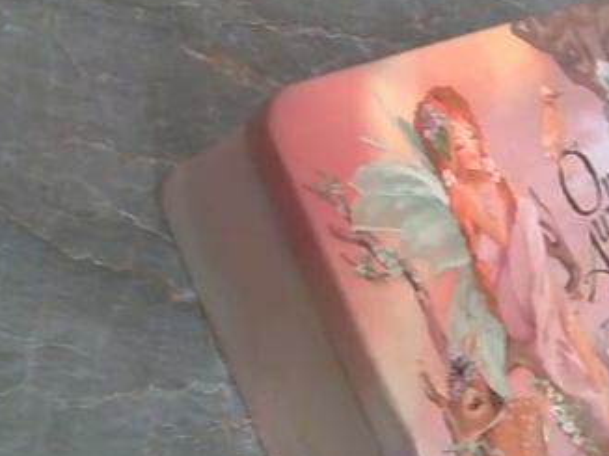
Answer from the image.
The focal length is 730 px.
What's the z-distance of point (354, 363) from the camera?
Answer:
approximately 8.6 in
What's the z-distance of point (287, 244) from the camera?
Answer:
approximately 8.8 in
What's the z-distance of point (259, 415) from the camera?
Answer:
approximately 10.8 in
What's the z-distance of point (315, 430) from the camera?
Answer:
approximately 9.7 in
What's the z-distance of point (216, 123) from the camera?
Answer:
approximately 11.9 in
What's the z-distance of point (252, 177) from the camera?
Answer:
approximately 8.9 in
